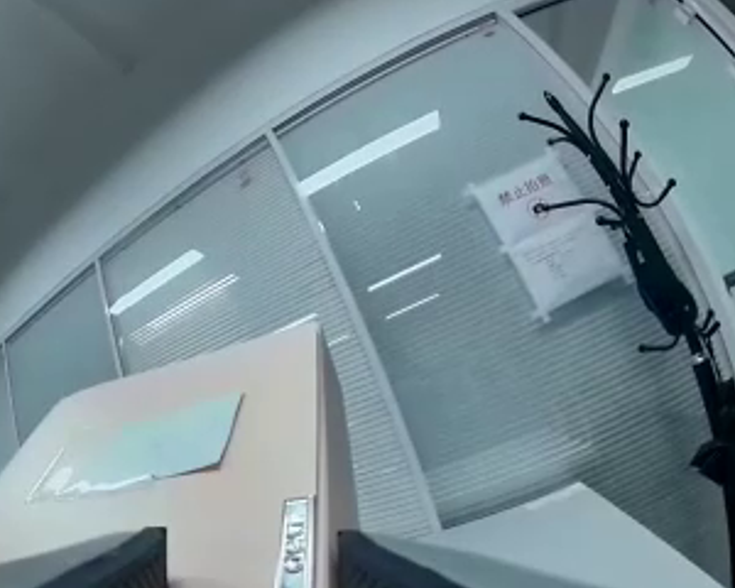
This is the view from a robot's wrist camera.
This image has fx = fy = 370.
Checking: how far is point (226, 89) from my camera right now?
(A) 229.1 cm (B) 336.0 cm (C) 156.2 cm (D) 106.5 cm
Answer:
C
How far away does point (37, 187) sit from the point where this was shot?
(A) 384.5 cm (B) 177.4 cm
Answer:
B
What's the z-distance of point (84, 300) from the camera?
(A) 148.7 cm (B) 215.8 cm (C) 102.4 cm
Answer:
A
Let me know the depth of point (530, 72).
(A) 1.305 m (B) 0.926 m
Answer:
A
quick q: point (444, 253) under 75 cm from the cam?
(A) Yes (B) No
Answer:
B
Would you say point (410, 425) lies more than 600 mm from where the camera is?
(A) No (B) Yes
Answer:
B
